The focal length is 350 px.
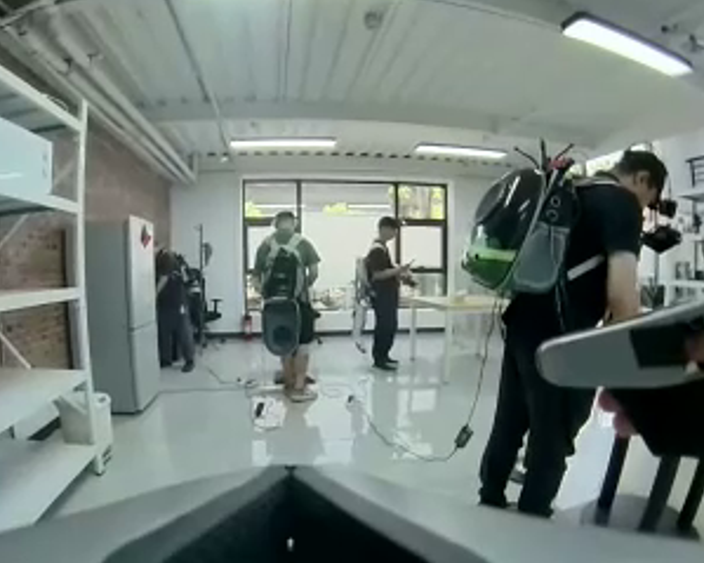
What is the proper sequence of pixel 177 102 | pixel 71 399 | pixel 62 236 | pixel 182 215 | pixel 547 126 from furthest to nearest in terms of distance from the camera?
pixel 182 215
pixel 547 126
pixel 177 102
pixel 62 236
pixel 71 399

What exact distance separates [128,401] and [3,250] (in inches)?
51.57

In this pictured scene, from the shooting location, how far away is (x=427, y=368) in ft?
12.26

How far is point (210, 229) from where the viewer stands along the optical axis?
15.262 feet

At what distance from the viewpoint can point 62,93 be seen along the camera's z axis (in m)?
1.97

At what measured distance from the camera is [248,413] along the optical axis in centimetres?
240.0

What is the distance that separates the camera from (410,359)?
4.04 meters

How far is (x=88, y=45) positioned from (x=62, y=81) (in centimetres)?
50.8

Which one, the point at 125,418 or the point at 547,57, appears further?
the point at 547,57

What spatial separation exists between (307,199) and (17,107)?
12.935ft

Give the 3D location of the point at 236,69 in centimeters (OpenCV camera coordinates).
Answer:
(-94.4, -186.7, 277.1)

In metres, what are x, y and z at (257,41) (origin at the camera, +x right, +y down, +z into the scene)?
(-0.657, -1.848, 2.399)

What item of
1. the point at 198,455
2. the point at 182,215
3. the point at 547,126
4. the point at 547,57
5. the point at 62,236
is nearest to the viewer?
the point at 198,455

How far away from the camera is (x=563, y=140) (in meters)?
4.08

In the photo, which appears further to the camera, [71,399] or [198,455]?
[198,455]

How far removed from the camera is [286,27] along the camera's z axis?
226.6cm

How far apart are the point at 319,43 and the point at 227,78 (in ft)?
3.14

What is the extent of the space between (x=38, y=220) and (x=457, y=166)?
16.711ft

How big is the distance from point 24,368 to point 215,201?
369.1cm

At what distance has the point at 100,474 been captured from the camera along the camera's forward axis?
138.7cm

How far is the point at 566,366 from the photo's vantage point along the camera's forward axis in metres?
0.17

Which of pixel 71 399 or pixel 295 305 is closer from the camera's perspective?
pixel 71 399

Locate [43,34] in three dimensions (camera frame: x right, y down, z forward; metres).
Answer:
(-1.639, -1.445, 1.338)
